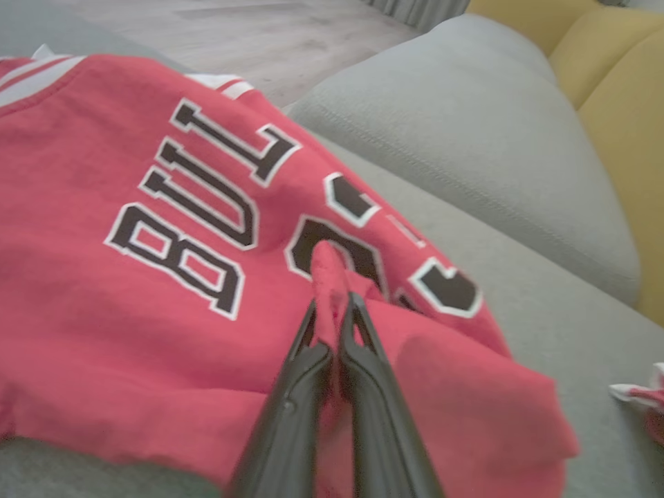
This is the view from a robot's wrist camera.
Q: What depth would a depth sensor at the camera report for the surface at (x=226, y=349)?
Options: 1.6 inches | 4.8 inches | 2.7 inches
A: 4.8 inches
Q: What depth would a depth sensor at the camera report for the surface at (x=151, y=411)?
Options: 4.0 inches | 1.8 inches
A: 4.0 inches
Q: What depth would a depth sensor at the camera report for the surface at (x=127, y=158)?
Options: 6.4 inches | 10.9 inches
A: 6.4 inches
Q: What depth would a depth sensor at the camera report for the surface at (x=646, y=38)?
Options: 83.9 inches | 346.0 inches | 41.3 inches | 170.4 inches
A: 41.3 inches
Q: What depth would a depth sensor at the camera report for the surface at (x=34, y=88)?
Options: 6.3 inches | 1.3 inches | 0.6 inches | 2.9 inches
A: 6.3 inches
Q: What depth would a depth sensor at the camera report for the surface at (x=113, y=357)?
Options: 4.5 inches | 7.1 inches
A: 4.5 inches
